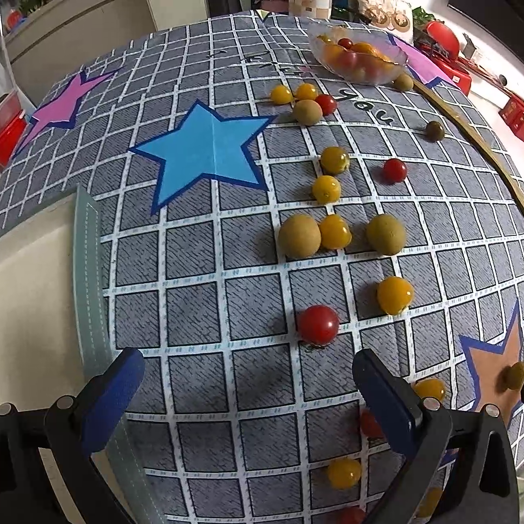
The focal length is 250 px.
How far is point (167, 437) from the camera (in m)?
0.13
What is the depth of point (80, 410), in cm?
6.0
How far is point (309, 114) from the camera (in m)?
0.17
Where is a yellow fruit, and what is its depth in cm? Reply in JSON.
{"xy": [394, 290], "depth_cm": 12.9}
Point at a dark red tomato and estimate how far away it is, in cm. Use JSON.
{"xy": [320, 321], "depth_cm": 12.6}
